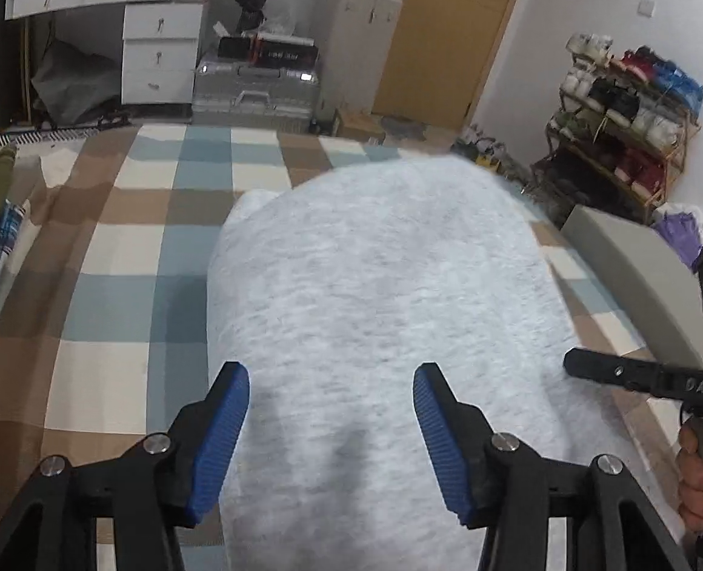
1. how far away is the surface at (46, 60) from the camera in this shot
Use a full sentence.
The surface at (46, 60) has a depth from the camera of 1010 millimetres.
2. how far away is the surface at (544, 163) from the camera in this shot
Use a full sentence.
The surface at (544, 163) has a depth from the camera of 1533 millimetres.
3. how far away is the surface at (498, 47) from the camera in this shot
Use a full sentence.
The surface at (498, 47) has a depth from the camera of 1847 millimetres.
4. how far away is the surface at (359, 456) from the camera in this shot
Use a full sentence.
The surface at (359, 456) has a depth from the camera of 122 millimetres.
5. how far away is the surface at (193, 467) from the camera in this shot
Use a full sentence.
The surface at (193, 467) has a depth from the camera of 68 millimetres.
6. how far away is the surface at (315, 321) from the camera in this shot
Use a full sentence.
The surface at (315, 321) has a depth from the camera of 149 millimetres.
